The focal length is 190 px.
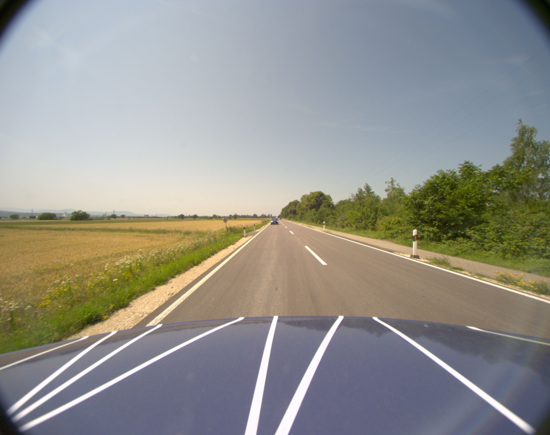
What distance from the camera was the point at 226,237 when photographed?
641 inches

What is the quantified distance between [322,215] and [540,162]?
29822 mm

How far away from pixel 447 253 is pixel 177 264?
12608 mm

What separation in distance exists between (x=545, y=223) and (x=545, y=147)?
97.8ft

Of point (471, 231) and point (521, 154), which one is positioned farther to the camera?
point (521, 154)

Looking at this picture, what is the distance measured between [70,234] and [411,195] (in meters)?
32.6

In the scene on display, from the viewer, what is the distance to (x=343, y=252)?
9272 millimetres

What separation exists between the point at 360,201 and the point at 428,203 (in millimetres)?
62826

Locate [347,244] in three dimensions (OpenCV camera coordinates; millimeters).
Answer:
(4356, 1534, 11825)

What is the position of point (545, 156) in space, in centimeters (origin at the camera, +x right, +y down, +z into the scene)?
(3533, -825, 2534)

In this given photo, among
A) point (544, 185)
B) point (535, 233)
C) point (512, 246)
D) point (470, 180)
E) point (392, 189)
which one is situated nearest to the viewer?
point (512, 246)

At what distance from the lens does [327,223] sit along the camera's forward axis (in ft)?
119

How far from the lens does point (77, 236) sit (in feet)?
64.4

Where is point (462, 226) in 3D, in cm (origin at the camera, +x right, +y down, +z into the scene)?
(1027, 40, 1063)

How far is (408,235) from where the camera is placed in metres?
14.8

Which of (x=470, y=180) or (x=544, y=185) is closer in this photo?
(x=470, y=180)

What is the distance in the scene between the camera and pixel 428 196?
12.0m

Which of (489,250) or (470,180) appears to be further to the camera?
(470,180)

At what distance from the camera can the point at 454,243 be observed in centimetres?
1095

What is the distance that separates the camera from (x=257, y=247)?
1105 centimetres

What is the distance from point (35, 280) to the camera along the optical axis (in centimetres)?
624

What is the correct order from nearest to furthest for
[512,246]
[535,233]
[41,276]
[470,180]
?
[41,276]
[512,246]
[535,233]
[470,180]

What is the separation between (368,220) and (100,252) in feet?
75.8
